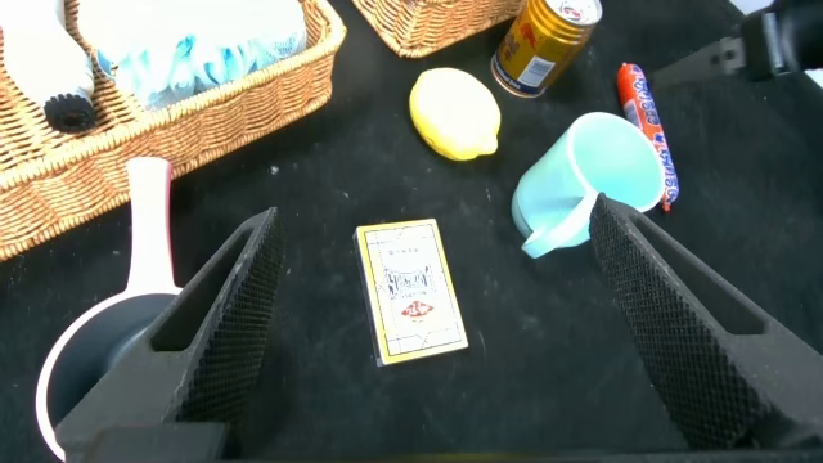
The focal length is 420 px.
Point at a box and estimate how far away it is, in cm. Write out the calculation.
Location: (412, 290)
Endpoints: (401, 223), (423, 356)
Apparent size = √((423 − 401)² + (356 − 223)²) = 135 px
Actual size ≈ 9.6 cm
Depth = focal length × actual size / apparent size = 420 × 9.6 / 135 = 29.9 cm
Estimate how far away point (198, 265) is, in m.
0.277
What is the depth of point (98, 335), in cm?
21.7
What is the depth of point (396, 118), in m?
0.370
